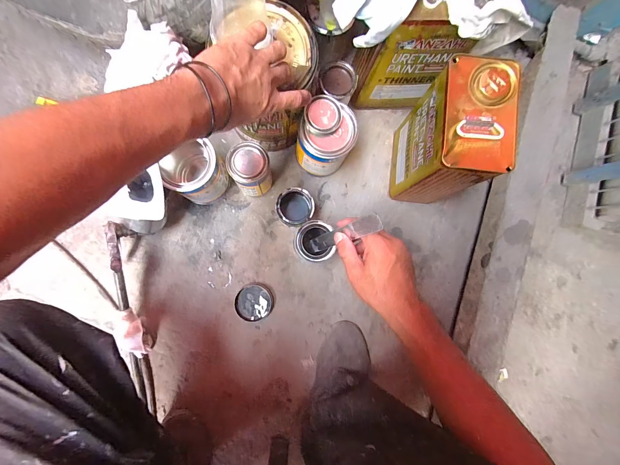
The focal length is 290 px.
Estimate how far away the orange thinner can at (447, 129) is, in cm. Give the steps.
Edge pixels: (454, 56), (454, 194)
Real size: about 24.9 cm
Apparent size = 194 - 56 = 138 px
Depth = focal length * real size / apparent size = 290 * 24.9 / 138 = 52.3 cm
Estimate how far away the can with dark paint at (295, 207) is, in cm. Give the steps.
Edge pixels: (275, 207), (315, 207)
Real size: about 8.2 cm
Apparent size = 315 - 275 = 40 px
Depth = focal length * real size / apparent size = 290 * 8.2 / 40 = 59.5 cm
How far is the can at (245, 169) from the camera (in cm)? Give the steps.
Edge pixels: (249, 141), (249, 196)
Real size: about 10.5 cm
Apparent size = 196 - 141 = 55 px
Depth = focal length * real size / apparent size = 290 * 10.5 / 55 = 55.4 cm
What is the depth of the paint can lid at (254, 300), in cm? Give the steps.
Edge pixels: (234, 302), (274, 302)
Real size: about 8.4 cm
Apparent size = 274 - 234 = 40 px
Depth = focal length * real size / apparent size = 290 * 8.4 / 40 = 60.9 cm
